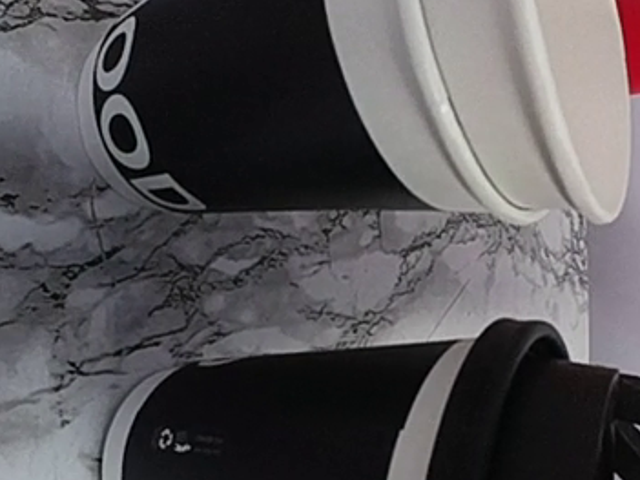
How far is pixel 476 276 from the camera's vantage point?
367mm

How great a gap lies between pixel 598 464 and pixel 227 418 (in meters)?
0.077

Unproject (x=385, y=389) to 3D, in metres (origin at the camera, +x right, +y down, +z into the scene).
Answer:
(0.012, 0.027, 0.109)

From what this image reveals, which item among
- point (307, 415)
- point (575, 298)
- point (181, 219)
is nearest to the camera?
point (307, 415)

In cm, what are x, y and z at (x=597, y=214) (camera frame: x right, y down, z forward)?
(4.8, -0.5, 10.0)

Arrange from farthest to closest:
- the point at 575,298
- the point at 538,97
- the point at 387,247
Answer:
the point at 575,298 → the point at 387,247 → the point at 538,97

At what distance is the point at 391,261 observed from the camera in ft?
0.942

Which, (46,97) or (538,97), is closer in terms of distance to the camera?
(538,97)

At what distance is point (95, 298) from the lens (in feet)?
0.531

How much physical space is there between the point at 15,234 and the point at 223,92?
69 millimetres

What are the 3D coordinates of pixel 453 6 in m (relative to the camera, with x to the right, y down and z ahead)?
(0.018, -0.034, 0.082)

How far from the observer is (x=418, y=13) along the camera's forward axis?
8.5 centimetres

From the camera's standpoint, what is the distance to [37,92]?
15.1 cm

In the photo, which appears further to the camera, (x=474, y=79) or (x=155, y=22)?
(x=155, y=22)

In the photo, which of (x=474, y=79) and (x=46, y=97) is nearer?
(x=474, y=79)

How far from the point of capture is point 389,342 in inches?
11.06

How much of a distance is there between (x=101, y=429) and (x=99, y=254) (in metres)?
0.048

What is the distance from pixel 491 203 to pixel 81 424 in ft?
0.394

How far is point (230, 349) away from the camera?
0.201 metres

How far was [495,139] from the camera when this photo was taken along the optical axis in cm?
9.2

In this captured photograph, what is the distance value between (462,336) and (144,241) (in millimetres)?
225

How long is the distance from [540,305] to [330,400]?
399 millimetres

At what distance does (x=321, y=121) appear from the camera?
10.7 centimetres
